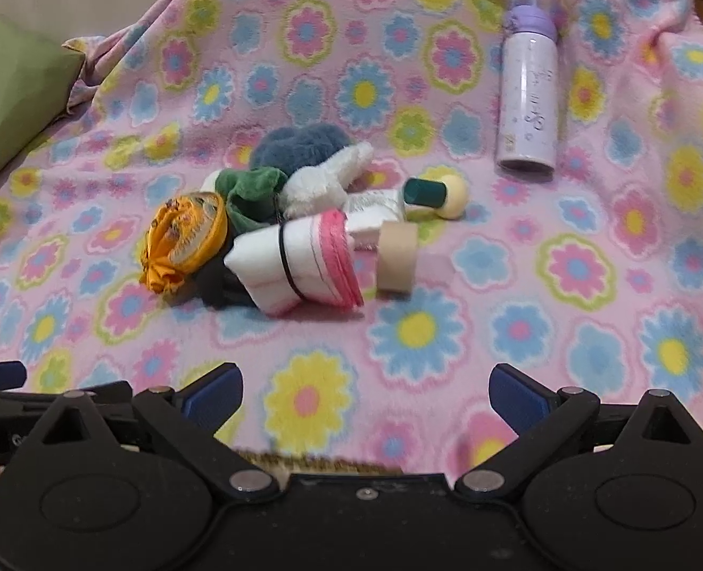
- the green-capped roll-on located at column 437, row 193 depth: 12.6 inches
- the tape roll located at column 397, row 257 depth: 10.1 inches
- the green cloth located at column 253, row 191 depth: 12.1 inches
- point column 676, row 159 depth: 9.0 inches
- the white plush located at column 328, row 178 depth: 12.4 inches
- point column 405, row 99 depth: 15.5 inches
